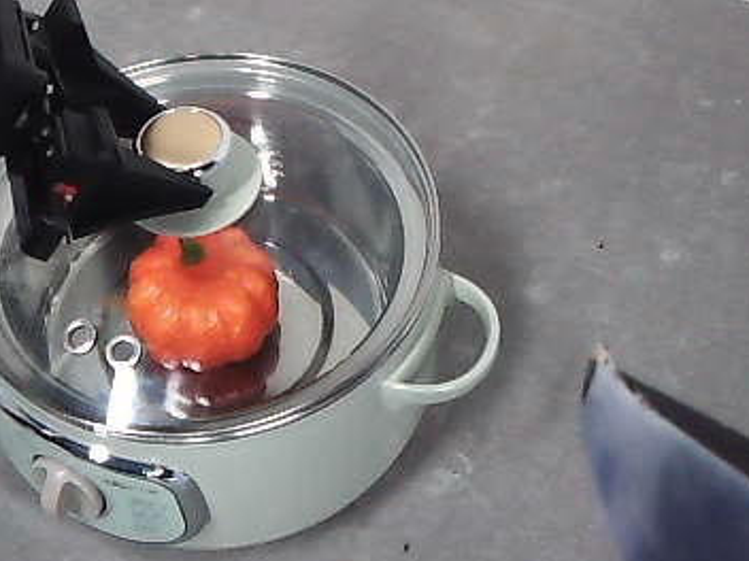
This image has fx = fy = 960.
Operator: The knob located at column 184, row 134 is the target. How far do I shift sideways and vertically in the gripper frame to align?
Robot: 3.0cm to the left; 5.9cm down.
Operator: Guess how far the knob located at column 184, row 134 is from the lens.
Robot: 43.9cm.
